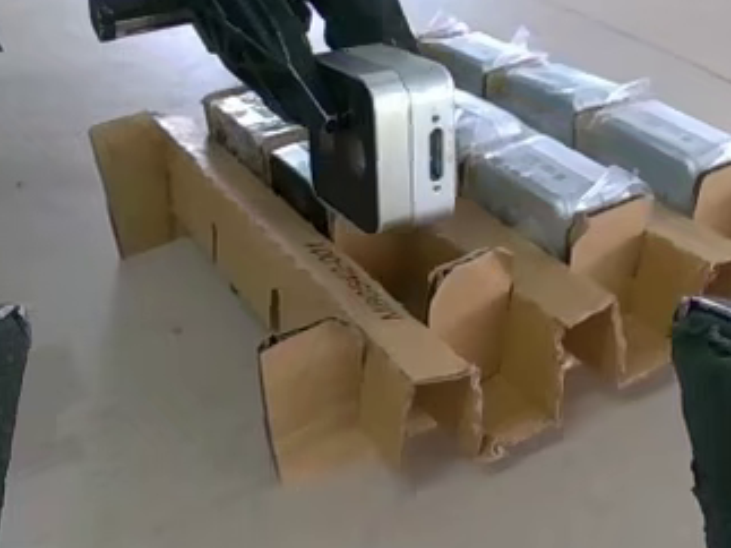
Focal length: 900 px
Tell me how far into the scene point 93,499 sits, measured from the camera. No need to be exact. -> 0.23 meters.
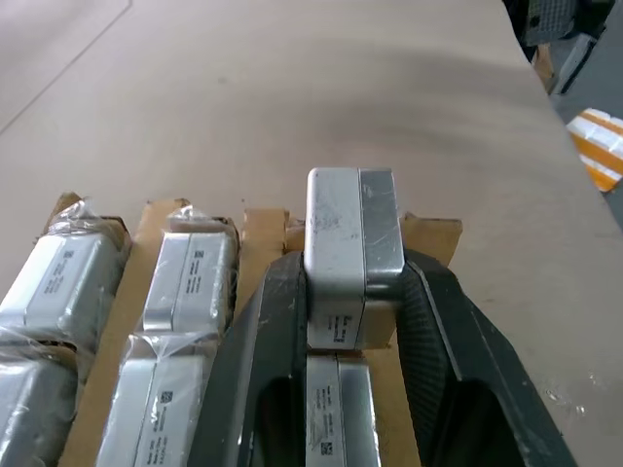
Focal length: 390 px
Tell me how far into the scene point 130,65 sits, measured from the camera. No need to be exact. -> 0.29 meters.
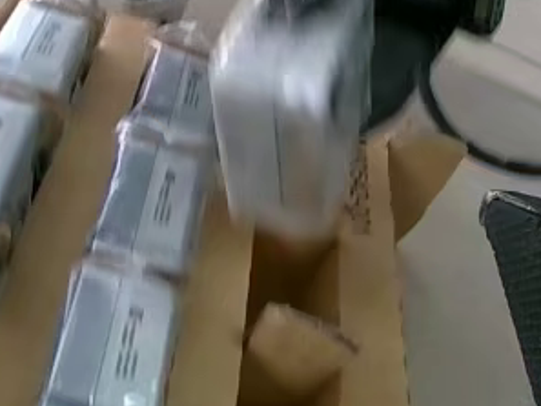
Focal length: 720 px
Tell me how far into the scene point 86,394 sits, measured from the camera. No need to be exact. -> 0.14 meters.
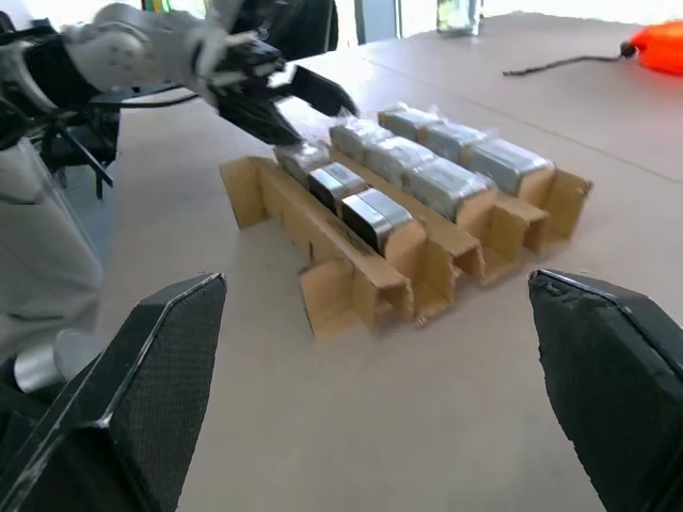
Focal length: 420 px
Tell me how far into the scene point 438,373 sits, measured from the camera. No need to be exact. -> 0.19 meters.
